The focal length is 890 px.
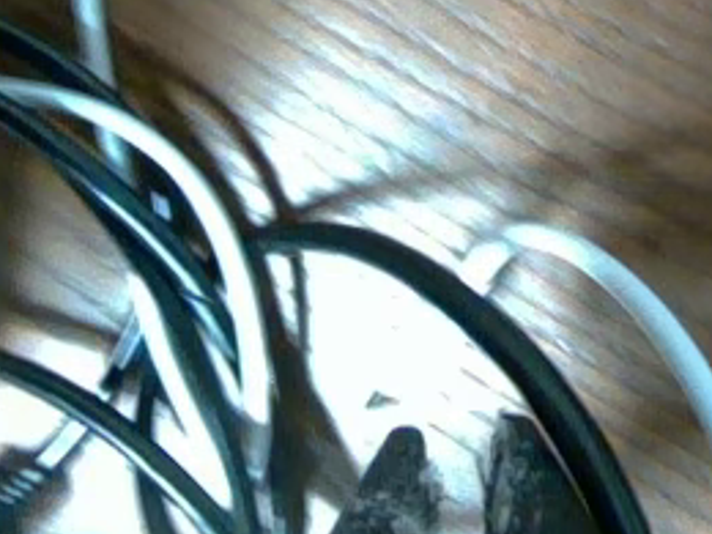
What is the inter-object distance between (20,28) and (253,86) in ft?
0.127

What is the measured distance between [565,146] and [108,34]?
7.3 centimetres

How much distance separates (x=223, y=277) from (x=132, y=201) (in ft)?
0.058

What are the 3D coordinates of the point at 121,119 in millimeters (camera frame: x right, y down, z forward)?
(-35, -23, 137)

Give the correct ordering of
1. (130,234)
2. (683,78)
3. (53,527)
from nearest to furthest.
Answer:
(683,78), (130,234), (53,527)

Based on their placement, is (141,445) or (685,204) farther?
(141,445)

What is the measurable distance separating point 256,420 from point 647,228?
0.215 feet

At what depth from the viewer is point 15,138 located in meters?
0.148

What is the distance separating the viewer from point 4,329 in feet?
0.517

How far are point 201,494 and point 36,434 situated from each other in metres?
0.035

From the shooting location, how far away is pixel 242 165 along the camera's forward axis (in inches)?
5.45

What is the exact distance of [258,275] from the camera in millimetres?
142

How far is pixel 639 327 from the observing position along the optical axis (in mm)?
127

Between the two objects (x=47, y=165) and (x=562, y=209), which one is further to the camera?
(x=47, y=165)

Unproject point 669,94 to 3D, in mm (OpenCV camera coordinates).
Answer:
(43, -24, 118)

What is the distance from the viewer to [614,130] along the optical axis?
12.2cm

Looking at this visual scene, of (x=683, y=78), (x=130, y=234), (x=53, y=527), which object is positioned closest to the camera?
(x=683, y=78)

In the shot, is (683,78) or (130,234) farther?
(130,234)

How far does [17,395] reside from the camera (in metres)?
0.160

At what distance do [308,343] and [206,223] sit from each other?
2.5 cm

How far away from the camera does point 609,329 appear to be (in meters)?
0.128

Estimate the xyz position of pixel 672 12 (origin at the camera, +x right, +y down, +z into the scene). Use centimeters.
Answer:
(4.3, -3.5, 11.6)

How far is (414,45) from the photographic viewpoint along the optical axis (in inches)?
4.99
